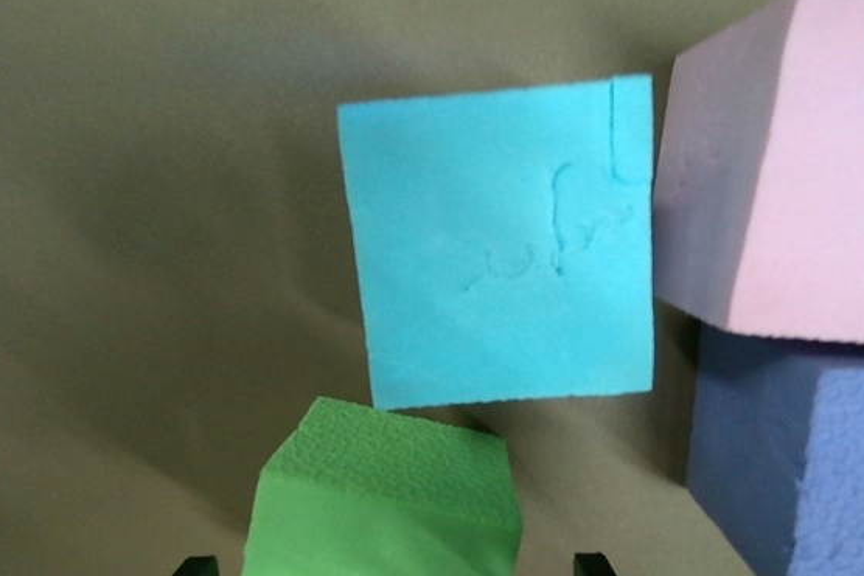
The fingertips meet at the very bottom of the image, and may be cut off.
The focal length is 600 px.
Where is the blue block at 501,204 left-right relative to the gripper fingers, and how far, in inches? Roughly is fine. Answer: Right: 1 inch.
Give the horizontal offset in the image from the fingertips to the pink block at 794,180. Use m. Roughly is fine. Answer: Right: 0.08 meters.
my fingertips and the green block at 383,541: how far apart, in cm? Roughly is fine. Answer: 4 centimeters.
